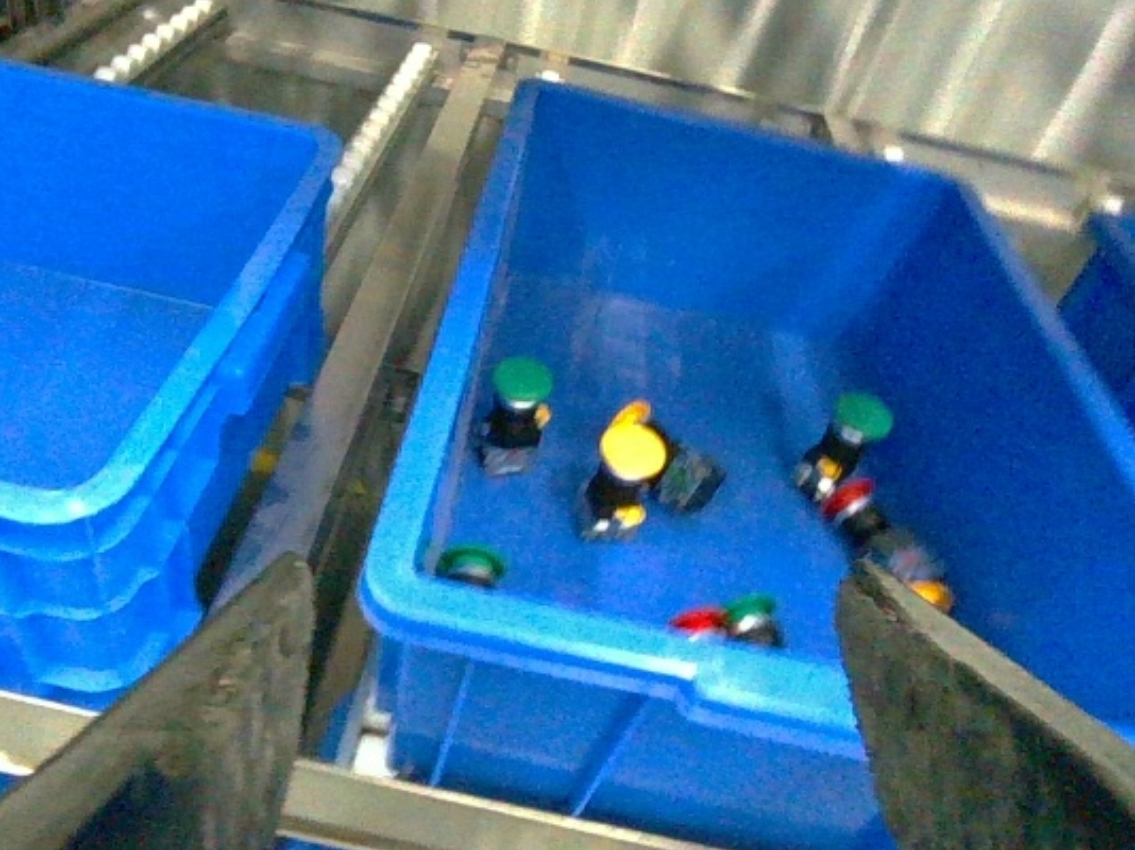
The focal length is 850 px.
**Using column numbers that increase to the right, is the column of the red cap @ (857, 489) the smaller number compared with the yellow button @ (630, 447)?**
no

**If a cloth were dragged sideways across the view toward the right, which would be the final one it met, the red cap @ (857, 489) or the yellow button @ (630, 447)?**
the red cap

